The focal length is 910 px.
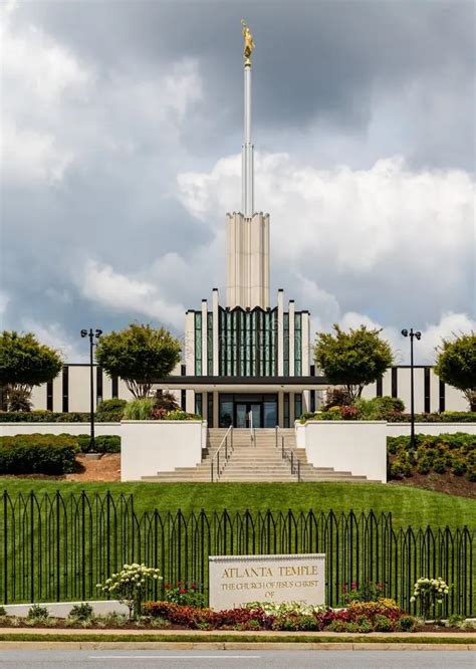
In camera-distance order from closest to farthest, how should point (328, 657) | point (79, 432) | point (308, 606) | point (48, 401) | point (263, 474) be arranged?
1. point (328, 657)
2. point (308, 606)
3. point (263, 474)
4. point (79, 432)
5. point (48, 401)

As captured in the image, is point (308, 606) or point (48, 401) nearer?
point (308, 606)

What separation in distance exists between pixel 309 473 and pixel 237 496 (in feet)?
23.8

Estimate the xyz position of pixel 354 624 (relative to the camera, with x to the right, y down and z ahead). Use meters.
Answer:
(2.17, 5.38, 16.89)

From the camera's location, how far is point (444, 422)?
4400 centimetres

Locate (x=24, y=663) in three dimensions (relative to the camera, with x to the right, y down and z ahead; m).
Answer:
(-3.32, 5.12, 14.18)

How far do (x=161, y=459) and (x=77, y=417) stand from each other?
10128 millimetres

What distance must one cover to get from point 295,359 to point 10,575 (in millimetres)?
52232

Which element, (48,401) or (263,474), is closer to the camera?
(263,474)

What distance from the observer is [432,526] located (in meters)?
25.6

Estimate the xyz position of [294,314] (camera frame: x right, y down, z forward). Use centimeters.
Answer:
(457, -158, 7325)

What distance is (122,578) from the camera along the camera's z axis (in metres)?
17.9

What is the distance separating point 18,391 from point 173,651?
3770 centimetres

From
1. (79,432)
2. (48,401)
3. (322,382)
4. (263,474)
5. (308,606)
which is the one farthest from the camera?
(48,401)

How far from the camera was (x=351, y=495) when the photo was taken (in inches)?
1138

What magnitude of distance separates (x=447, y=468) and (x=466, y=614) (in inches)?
680

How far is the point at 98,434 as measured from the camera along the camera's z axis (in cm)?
4294

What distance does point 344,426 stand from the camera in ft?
120

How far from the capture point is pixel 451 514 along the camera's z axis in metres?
26.9

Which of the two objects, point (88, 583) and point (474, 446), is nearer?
point (88, 583)

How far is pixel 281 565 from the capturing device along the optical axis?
1800cm

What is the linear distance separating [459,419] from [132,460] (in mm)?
17515

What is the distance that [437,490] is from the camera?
34094 millimetres
